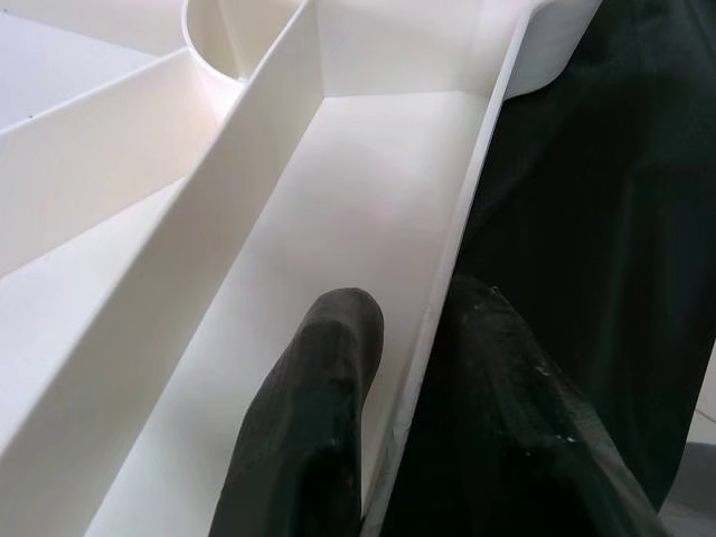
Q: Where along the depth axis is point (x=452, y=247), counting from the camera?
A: 3.4 inches
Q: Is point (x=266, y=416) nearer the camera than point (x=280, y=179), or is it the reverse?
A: point (x=266, y=416)
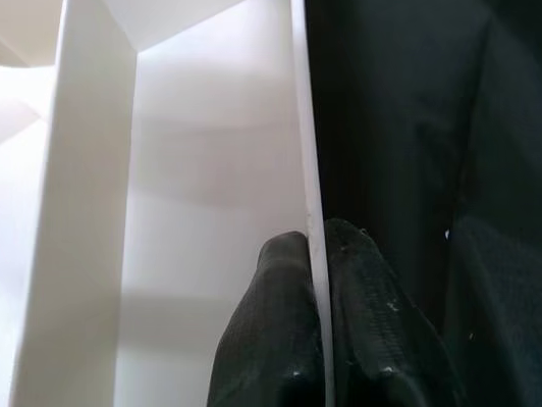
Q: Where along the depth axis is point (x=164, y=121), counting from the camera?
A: 7.2 inches
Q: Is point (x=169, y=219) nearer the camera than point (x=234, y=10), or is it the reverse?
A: point (x=169, y=219)
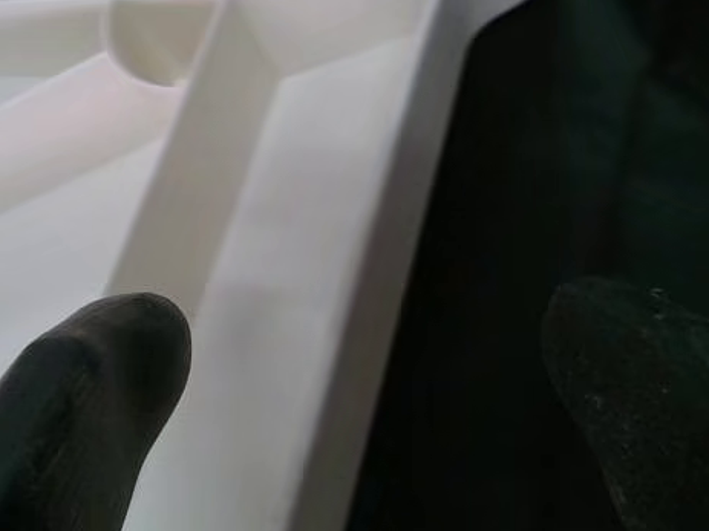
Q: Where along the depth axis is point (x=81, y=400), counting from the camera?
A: 2.5 inches
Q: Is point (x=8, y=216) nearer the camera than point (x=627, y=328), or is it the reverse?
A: point (x=627, y=328)
